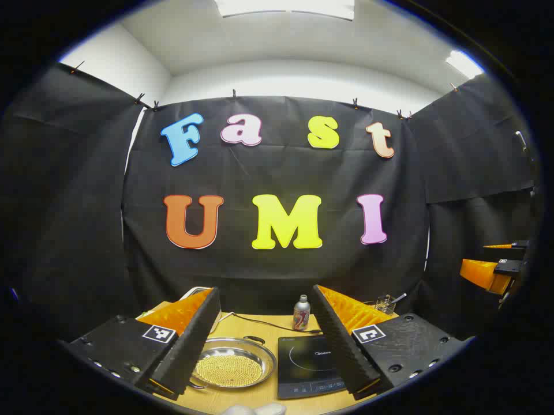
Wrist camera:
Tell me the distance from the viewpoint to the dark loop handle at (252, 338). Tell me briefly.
Roughly 48 centimeters.
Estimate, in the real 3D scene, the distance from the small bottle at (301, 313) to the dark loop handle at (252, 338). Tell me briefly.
About 20 centimeters.
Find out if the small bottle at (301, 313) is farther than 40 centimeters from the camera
yes
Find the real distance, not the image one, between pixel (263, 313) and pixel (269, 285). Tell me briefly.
~19 centimeters
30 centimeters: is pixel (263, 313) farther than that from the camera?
yes
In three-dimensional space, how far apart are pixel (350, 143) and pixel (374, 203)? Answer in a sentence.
They're about 40 centimeters apart.
